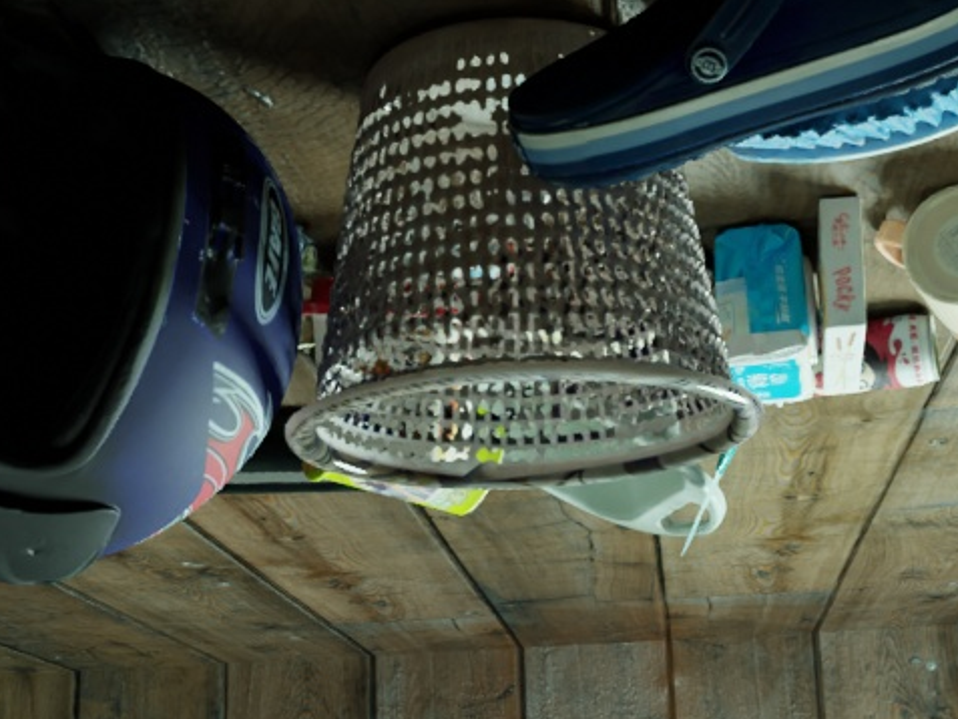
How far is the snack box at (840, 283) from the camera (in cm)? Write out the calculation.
Edges: (842, 195), (842, 395)
True size ≈ 12.8 cm
Size in pixels = 395 - 195 = 200 px
Focal length ≈ 1840 px
Distance = focal length × true size / size in pixels = 1840 × 12.8 / 200 = 117.8 cm
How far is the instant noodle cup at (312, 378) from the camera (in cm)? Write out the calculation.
Edges: (315, 275), (471, 495)
True size ≈ 17.3 cm
Size in pixels = √((471 - 315)² + (495 - 275)²) = 270 px
Distance = focal length × true size / size in pixels = 1840 × 17.3 / 270 = 117.9 cm
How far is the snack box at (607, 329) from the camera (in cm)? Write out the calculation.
Edges: (492, 328), (723, 345)
True size ≈ 15.5 cm
Size in pixels = √((723 - 492)² + (345 - 328)²) = 232 px
Distance = focal length × true size / size in pixels = 1840 × 15.5 / 232 = 122.9 cm
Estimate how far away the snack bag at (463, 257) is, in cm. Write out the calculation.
Edges: (369, 261), (531, 254)
True size ≈ 10.1 cm
Size in pixels = √((531 - 369)² + (261 - 254)²) = 162 px
Distance = focal length × true size / size in pixels = 1840 × 10.1 / 162 = 114.7 cm
